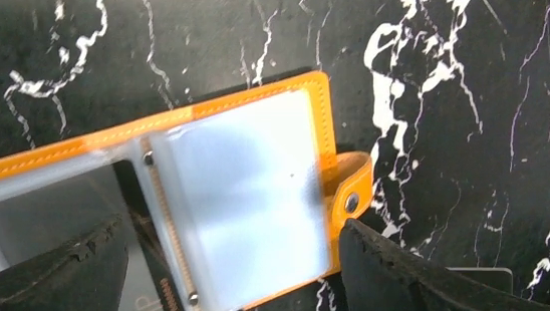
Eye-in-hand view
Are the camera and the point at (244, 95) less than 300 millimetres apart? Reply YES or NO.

YES.

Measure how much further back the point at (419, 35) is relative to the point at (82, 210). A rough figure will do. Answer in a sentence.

Subtracting the depth of the point at (82, 210) from that of the point at (419, 35) gives 52 millimetres.

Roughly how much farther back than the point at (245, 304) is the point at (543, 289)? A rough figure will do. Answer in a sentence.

The point at (543, 289) is farther from the camera than the point at (245, 304) by 117 millimetres.

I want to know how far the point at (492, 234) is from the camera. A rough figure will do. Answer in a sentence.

In this image, the depth of the point at (492, 234) is roughly 274 millimetres.

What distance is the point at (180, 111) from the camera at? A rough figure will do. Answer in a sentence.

Seen from the camera, the point at (180, 111) lies at a depth of 167 millimetres.

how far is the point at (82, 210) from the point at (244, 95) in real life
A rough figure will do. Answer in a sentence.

The vector from the point at (244, 95) to the point at (82, 210) has a length of 76 millimetres.

